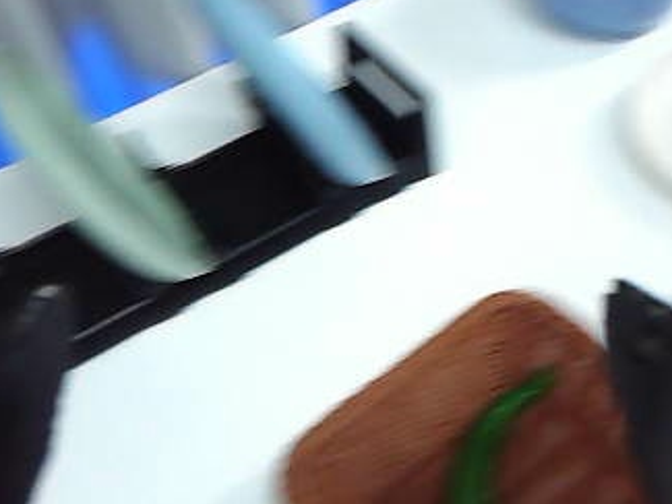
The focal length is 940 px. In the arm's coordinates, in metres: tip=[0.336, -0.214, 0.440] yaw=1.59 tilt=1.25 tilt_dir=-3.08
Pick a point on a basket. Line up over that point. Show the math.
Basket: pixel (375, 498)
Where the gripper would land: below the picture
Error right in the picture ≈ -0.029 m
Error up in the picture ≈ 0.193 m
Picture right, in the arm's axes = (cos(yaw), sin(yaw)) = (cos(1.59), sin(1.59)) = (-0.019, 1.000)
Picture up, in the arm's axes = (-sin(yaw), cos(yaw)) = (-1.000, -0.019)
Move = error right × picture right + error up × picture up = -0.029 × (-0.019, 1.000) + 0.193 × (-1.000, -0.019) = (-0.192, -0.033) m
New position = tip + move = (0.336, -0.214) + (-0.192, -0.033) = (0.144, -0.247) m
Distance to move = √((-0.192)² + (-0.033)²) = 0.195 m
Lined up to begin with (within 0.02 m)? 0.195 ≥ 0.02, so no
